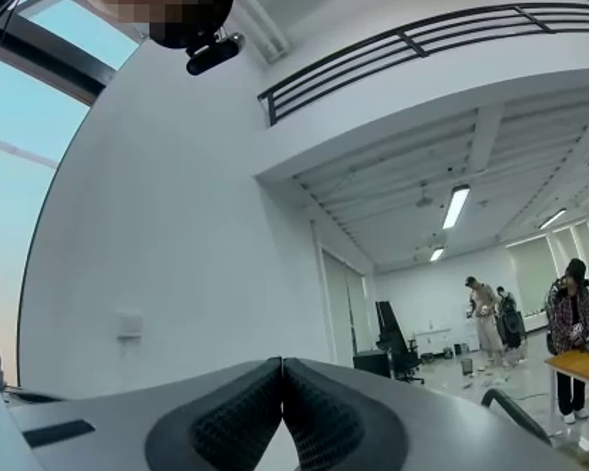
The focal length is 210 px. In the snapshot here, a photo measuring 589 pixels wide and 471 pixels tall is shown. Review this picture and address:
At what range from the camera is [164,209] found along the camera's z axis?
0.888 m

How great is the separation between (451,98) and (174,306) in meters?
1.941

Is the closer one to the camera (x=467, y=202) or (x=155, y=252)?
(x=155, y=252)

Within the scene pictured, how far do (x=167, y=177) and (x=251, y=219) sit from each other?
0.654 metres

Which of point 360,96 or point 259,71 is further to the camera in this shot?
point 259,71

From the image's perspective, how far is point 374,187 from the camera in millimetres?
2419

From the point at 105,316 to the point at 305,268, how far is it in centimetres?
170.5

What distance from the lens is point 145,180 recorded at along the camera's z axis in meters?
0.837

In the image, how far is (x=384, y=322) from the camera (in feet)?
16.187

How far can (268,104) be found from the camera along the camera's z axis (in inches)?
84.09

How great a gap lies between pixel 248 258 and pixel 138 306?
0.742 metres

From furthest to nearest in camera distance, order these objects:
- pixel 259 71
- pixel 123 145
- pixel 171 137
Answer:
pixel 259 71 → pixel 171 137 → pixel 123 145

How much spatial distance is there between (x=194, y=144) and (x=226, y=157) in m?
0.287

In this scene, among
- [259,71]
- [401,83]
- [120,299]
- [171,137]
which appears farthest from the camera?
[259,71]

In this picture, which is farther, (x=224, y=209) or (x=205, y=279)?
(x=224, y=209)

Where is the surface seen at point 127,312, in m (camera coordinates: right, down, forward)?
(-0.597, 0.267, 0.612)

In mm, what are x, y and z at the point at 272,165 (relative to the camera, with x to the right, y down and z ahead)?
(-166, -540, 1617)

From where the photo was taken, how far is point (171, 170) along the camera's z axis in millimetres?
981

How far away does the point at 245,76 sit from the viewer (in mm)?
2155

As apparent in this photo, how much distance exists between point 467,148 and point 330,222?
1.907 meters

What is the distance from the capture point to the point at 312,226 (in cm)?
258.3

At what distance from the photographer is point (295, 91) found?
2.060 metres

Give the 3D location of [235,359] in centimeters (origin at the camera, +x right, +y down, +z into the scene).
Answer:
(-30.1, 63.6, 97.3)
